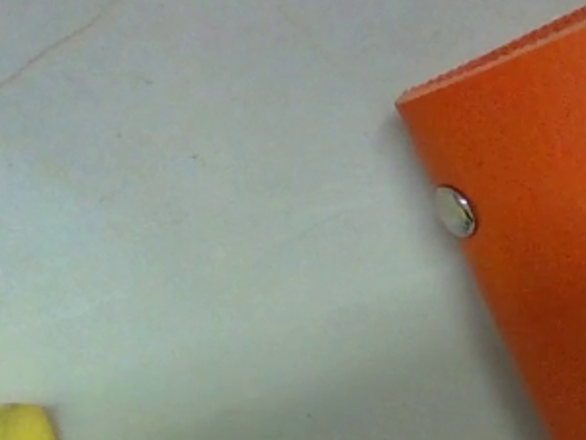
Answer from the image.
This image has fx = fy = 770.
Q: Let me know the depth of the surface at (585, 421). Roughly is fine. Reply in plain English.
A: From where the picture was taken, the surface at (585, 421) is about 9 cm away.
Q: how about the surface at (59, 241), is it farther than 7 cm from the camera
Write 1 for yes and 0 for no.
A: 1
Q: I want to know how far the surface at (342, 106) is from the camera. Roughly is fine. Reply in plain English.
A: The distance between the camera and the surface at (342, 106) comes out to 9 cm.
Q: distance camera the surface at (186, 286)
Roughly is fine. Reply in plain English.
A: The surface at (186, 286) sits 10 cm from the camera.
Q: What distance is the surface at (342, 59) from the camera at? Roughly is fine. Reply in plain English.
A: The surface at (342, 59) sits 9 cm from the camera.
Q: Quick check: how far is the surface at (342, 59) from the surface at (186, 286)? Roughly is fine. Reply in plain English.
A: Measured point to point, the surface at (342, 59) and the surface at (186, 286) are 3 cm apart.
